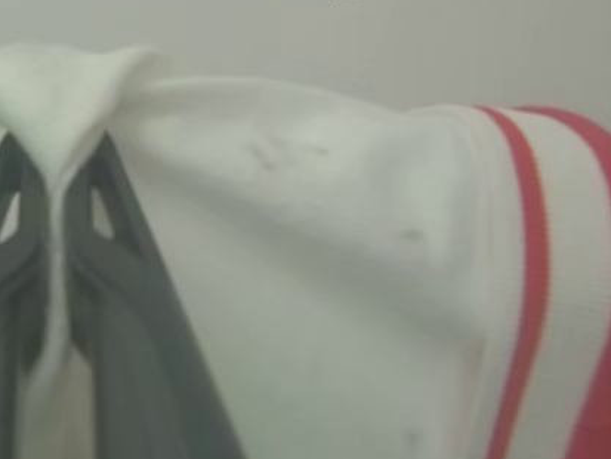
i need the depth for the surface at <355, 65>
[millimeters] 356 millimeters
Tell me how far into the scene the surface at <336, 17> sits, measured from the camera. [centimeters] 35.0 centimeters
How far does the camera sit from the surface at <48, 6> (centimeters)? 32.6 centimeters
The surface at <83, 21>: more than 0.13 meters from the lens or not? yes
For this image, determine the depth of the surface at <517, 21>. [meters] 0.371 meters
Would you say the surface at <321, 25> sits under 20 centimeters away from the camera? no
